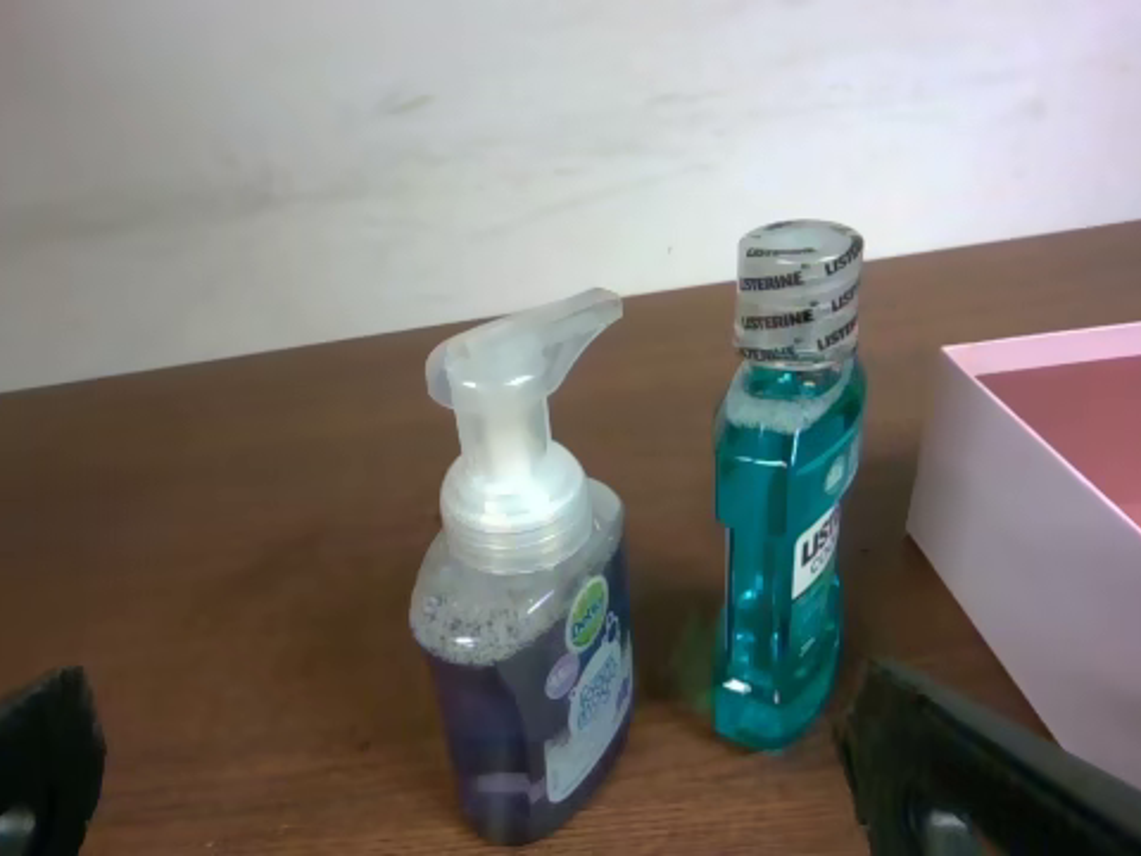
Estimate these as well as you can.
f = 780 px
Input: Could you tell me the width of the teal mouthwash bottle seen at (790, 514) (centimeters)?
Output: 3.7 cm
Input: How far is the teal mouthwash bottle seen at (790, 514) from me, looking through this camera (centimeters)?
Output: 21.1 cm
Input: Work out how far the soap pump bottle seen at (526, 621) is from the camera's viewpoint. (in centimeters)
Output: 20.3 cm
